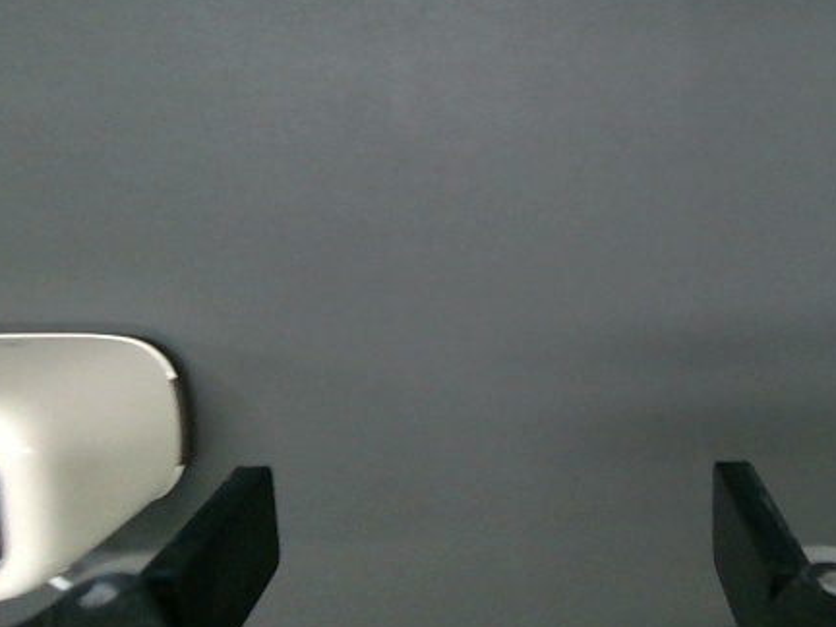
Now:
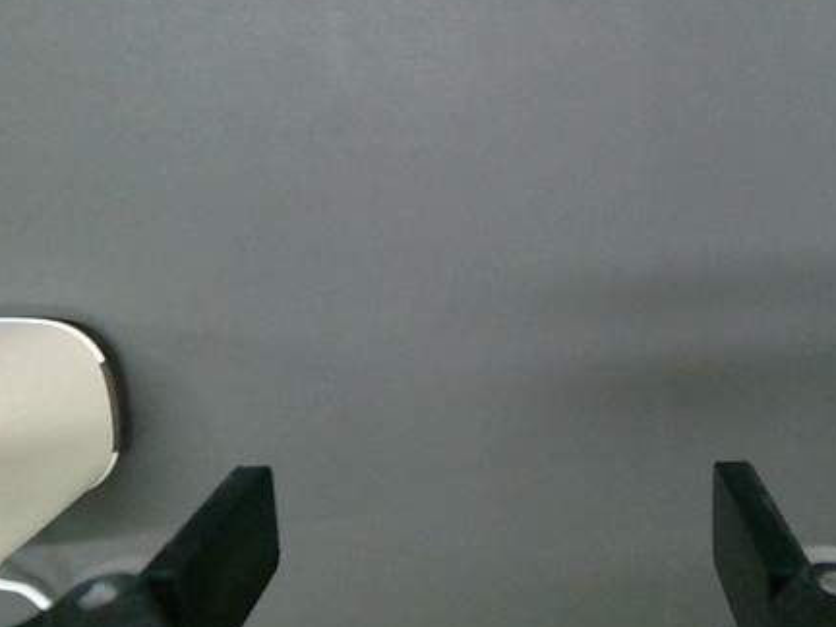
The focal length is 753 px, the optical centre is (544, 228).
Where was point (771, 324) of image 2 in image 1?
[813, 365]
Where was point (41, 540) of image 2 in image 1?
[108, 547]
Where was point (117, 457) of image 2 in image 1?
[182, 471]
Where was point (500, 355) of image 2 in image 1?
[545, 386]
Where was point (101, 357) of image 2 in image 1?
[172, 374]
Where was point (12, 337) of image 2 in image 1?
[94, 352]
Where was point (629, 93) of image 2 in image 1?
[676, 137]
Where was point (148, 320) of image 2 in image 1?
[215, 341]
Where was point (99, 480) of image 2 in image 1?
[164, 492]
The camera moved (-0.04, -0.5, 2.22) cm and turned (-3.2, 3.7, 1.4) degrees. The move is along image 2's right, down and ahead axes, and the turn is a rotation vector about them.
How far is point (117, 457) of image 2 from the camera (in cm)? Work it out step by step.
Match in image 1: (182, 471)
Lens distortion: small
Without the rotation = (182, 471) rotated by (3.2, -3.7, -1.4) degrees = (133, 442)
Shift in x = 133 − 117 = 16 px
Pixels from centre = 133 − 544 = -411 px
Depth = (focal length × move right − pixels from centre × move ahead) ÷ shift = (753 × (-0.04) − (-411) × 2.22) ÷ 16 = (-30.12 − (-912.42)) ÷ 16 = 882.3 ÷ 16 = 55.1 cm
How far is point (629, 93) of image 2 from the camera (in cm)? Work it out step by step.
Match in image 1: (676, 137)
Lens distortion: small
Without the rotation = (676, 137) rotated by (3.2, -3.7, -1.4) degrees = (624, 92)
Shift in x = 624 − 629 = -5 px, too small to triangulate
Depth by eye ≈ 53.0 cm
